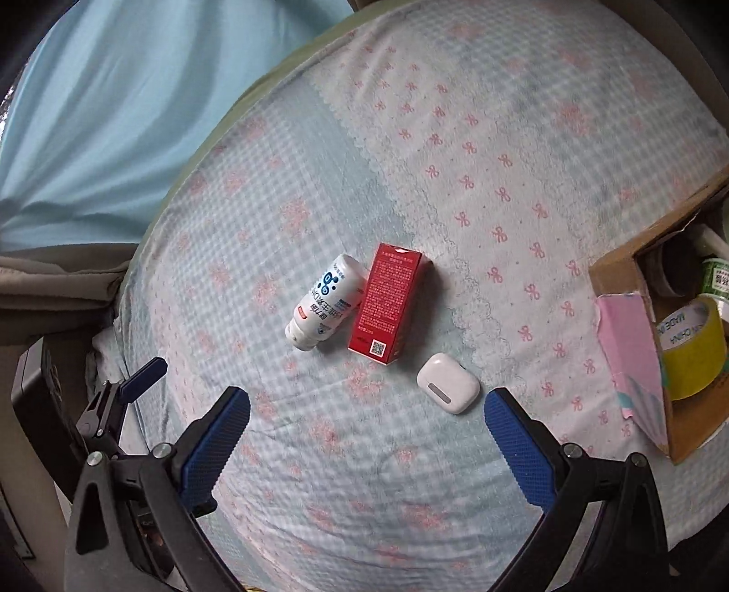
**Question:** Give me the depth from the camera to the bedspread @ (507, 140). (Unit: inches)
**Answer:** 9 in

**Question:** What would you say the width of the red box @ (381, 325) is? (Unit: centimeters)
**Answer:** 4 cm

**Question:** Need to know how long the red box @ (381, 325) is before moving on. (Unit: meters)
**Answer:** 0.10 m

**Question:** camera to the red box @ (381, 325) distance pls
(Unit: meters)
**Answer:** 0.25 m

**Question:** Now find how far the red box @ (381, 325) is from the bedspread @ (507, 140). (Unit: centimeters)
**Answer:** 23 cm

